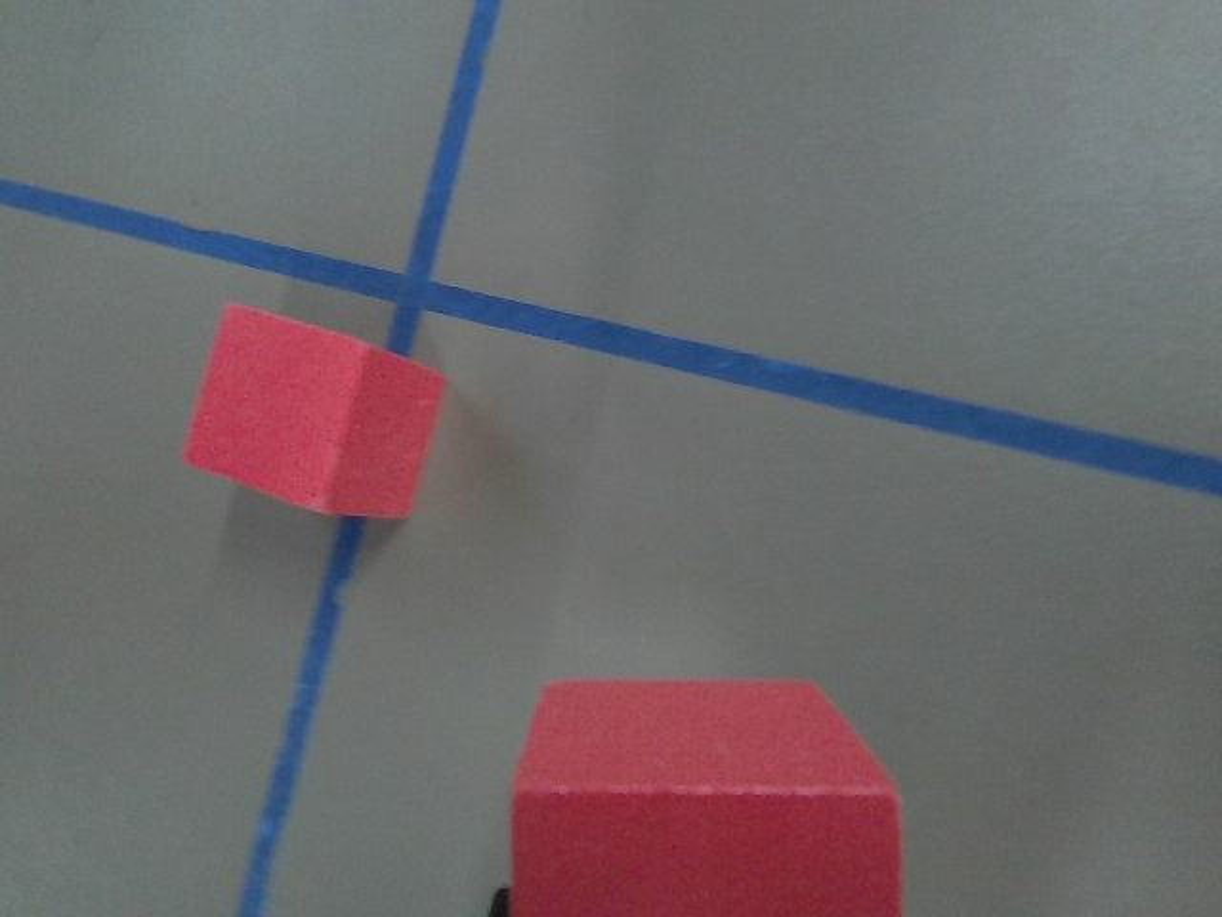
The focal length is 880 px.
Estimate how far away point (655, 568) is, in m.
0.269
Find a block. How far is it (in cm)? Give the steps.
Location: (673, 797)
Opposite edges: (514, 799), (898, 799)
Span in the image = 898 - 514 = 384 px
Physical span ≈ 4.6 cm
Distance from the camera = focal length × physical span / span in the image = 880 × 4.6 / 384 = 10.5 cm
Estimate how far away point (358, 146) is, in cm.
31.4
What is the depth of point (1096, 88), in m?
0.248
